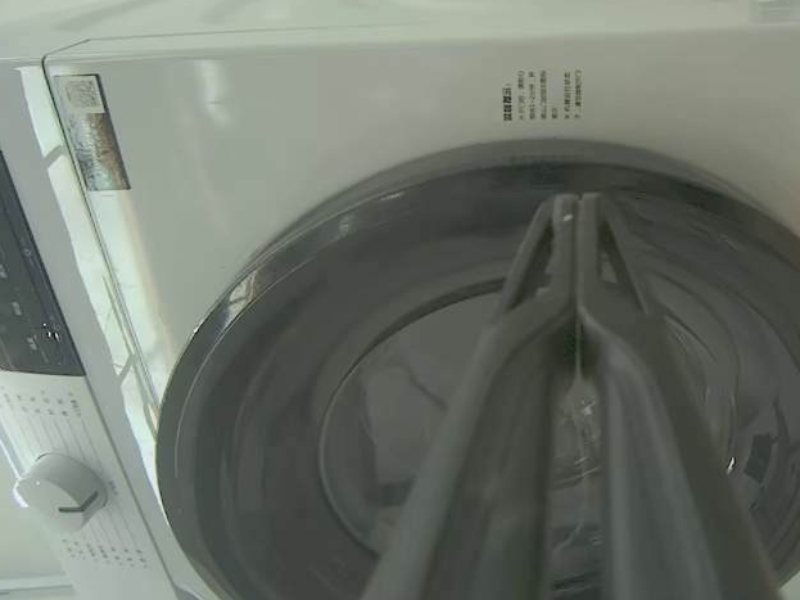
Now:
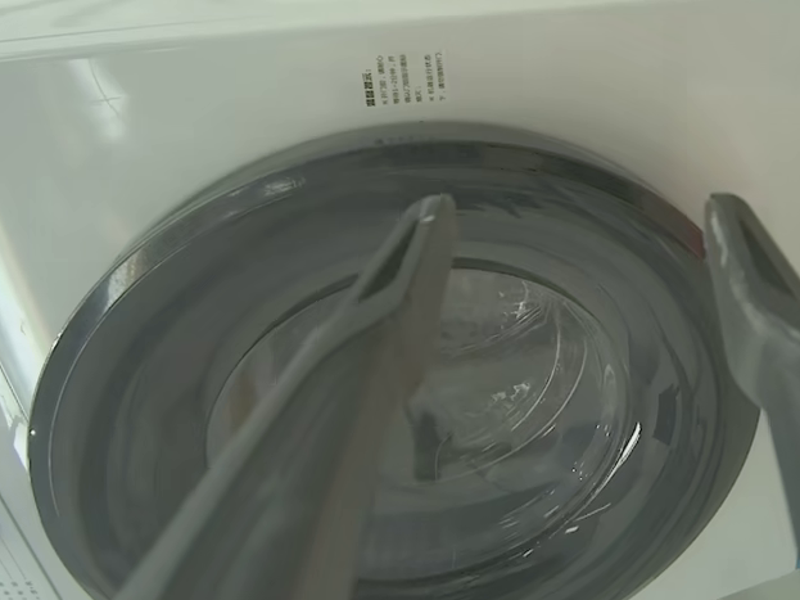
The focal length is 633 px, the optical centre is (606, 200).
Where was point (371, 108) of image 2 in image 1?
[508, 122]
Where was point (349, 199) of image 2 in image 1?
[480, 214]
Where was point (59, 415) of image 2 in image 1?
[188, 400]
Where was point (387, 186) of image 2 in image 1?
[517, 203]
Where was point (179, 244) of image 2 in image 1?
[314, 246]
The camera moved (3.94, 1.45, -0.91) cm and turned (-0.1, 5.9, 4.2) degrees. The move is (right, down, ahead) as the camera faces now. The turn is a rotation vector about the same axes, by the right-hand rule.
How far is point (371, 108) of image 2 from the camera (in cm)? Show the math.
Same point in image 1: (508, 122)
Lens distortion: small
Corrected for the turn = (508, 122) rotated by (0.1, -5.9, -4.2) degrees = (434, 129)
Disparity in x = 434 - 371 = 63 px
Pixels from centre = 434 - 606 = -172 px
Depth = (focal length * move right - pixels from centre * move ahead) / disparity = (633 * 3.94 - (-172) * (-0.91)) / 63 = (2494.02 - 156.52) / 63 = 2337.5 / 63 = 37.1 cm
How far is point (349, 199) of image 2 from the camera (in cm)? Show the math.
Same point in image 1: (480, 214)
Lens distortion: small
Corrected for the turn = (480, 214) rotated by (0.1, -5.9, -4.2) degrees = (412, 225)
Disparity in x = 412 - 349 = 63 px
Pixels from centre = 412 - 606 = -194 px
Depth = (focal length * move right - pixels from centre * move ahead) / disparity = (633 * 3.94 - (-194) * (-0.91)) / 63 = (2494.02 - 176.54) / 63 = 2317.48 / 63 = 36.8 cm
